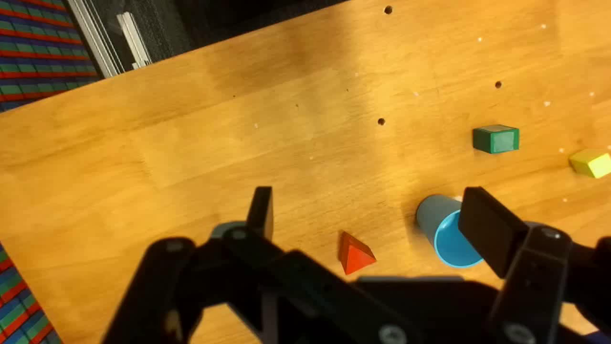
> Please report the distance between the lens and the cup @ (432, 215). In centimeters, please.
45.4 centimeters.
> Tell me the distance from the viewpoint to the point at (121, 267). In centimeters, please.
48.7 centimeters.
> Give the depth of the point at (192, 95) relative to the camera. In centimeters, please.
44.2 centimeters.
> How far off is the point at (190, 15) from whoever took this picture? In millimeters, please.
1173 millimeters.
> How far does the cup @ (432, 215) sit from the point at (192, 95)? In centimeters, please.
34.3 centimeters.
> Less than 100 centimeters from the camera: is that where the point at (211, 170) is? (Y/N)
Y.
